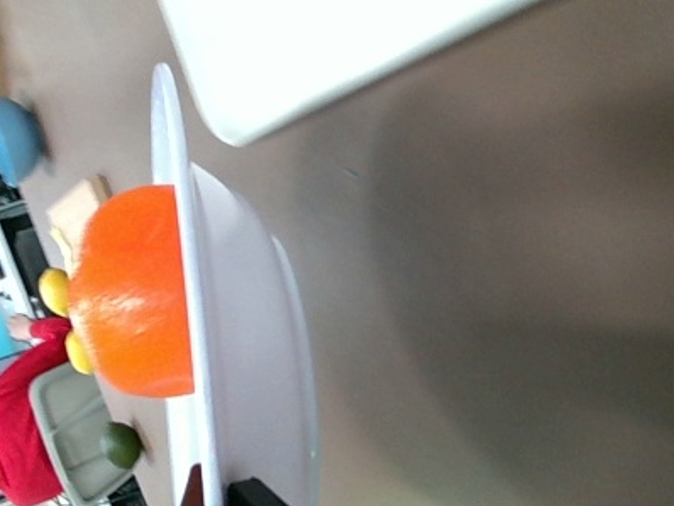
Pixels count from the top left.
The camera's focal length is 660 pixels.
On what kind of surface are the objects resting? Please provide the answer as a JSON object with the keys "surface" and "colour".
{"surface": "smooth tabletop", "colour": "greyish brown"}

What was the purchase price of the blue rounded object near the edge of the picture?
The price of the blue rounded object cannot be determined from the photo.

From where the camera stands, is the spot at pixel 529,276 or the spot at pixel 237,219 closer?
spot at pixel 237,219

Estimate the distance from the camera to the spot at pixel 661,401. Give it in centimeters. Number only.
23.1

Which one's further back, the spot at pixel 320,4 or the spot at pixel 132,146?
spot at pixel 132,146

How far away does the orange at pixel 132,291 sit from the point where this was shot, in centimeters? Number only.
17.9

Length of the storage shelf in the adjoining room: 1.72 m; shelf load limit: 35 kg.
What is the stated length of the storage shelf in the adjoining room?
1.72 m

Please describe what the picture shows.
The picture, which appears turned on its side, shows a bright orange fruit in a white bowl on a greyish-brown tabletop, with yellow fruits, a dark green fruit, a grey tray, a blue rounded object and a person in red sleeves in the background.

